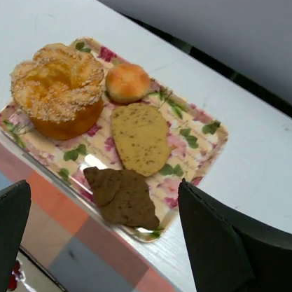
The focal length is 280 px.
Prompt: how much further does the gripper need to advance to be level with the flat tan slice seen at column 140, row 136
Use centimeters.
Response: 18.6 centimeters.

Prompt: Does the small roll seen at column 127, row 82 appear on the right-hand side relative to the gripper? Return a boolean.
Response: True

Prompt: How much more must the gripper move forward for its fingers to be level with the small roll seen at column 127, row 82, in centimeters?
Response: 25.8 centimeters.

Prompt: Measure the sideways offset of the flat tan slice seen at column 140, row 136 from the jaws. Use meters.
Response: 0.040 meters right.

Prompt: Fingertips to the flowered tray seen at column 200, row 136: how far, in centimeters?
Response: 30.2 centimeters.

